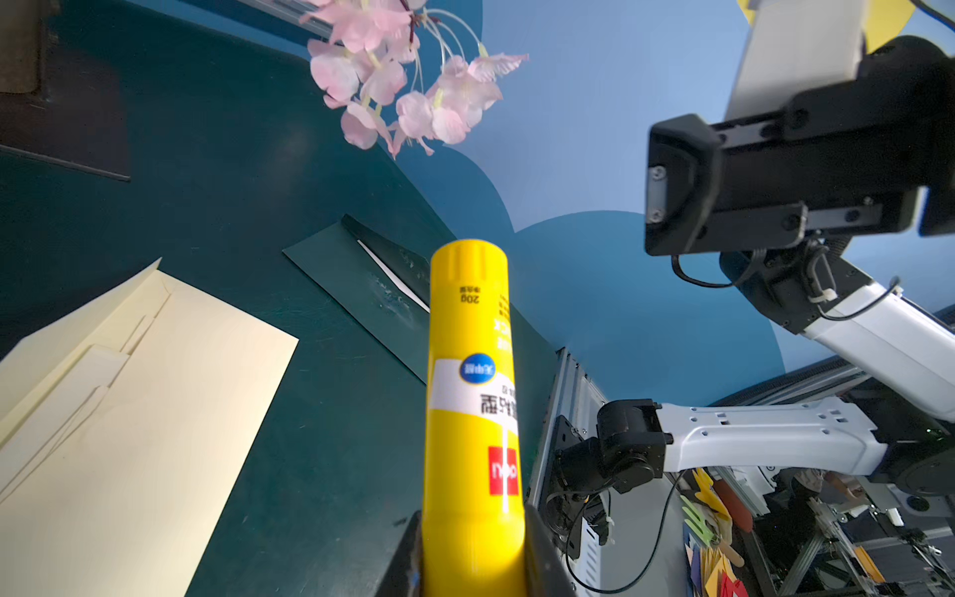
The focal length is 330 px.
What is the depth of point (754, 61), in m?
0.160
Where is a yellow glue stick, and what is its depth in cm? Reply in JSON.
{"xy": [472, 515], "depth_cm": 7.8}
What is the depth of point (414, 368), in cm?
37.9
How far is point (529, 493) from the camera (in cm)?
40.8
